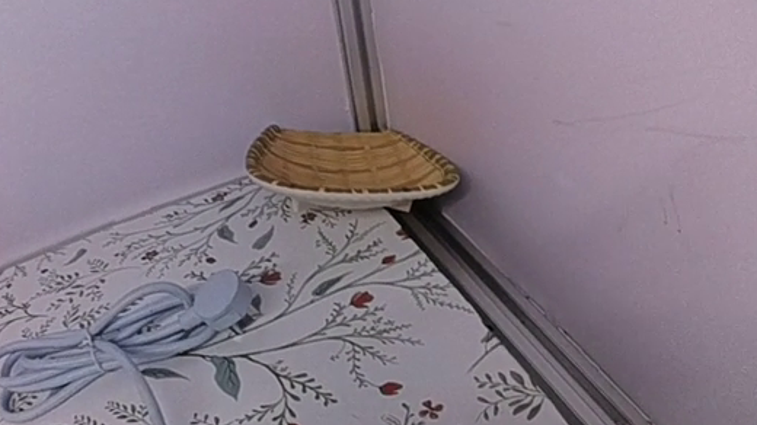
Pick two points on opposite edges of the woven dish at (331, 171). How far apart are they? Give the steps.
Real size ≈ 16.2 cm
Edges: (247, 164), (457, 174)
Size in the image = √((457 − 247)² + (174 − 164)²) = 210 px
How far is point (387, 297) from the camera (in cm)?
31.8
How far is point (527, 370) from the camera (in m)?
0.259
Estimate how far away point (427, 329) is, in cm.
29.1
